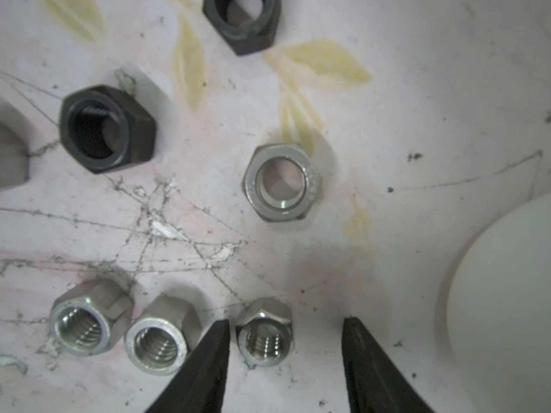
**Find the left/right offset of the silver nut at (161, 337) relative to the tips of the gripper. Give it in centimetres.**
5.0 cm to the left

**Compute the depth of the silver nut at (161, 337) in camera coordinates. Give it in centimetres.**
about 9.6 cm

